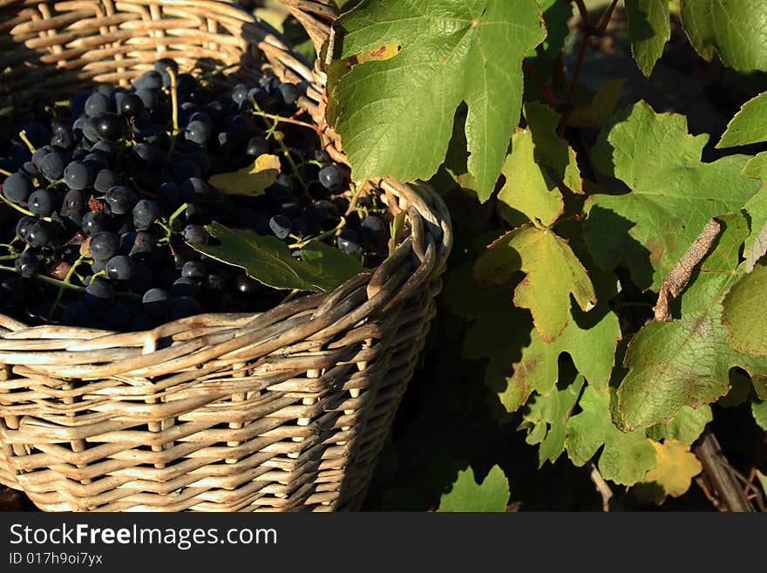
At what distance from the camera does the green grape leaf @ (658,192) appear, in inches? Roughly 34 in.
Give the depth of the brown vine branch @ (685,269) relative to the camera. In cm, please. Looks like 83 cm.
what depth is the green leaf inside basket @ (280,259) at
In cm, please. Depth: 78 cm.
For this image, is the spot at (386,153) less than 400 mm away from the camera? No
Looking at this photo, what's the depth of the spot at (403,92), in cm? That's 81 cm.
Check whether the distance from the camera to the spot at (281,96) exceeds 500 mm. Yes
